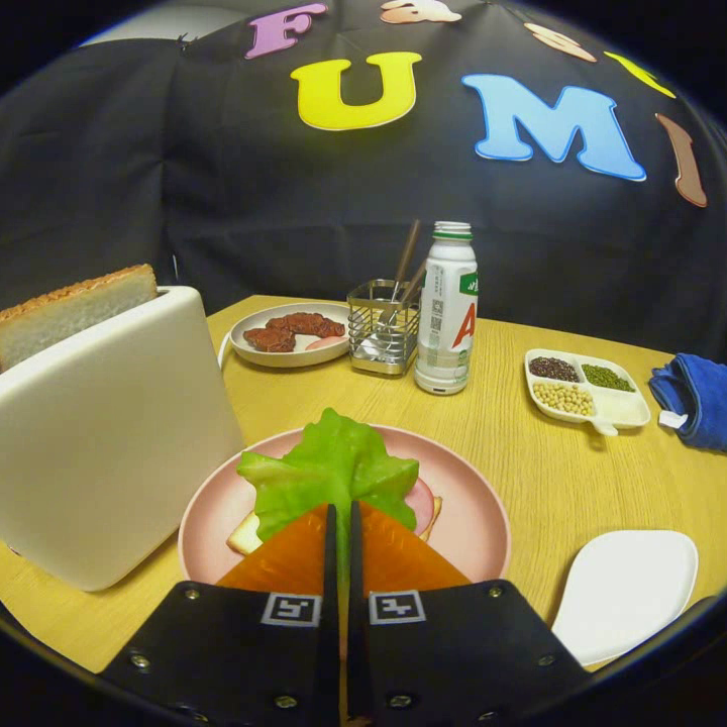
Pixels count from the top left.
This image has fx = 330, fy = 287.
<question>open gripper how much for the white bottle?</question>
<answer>Approximately 5.6 centimeters</answer>
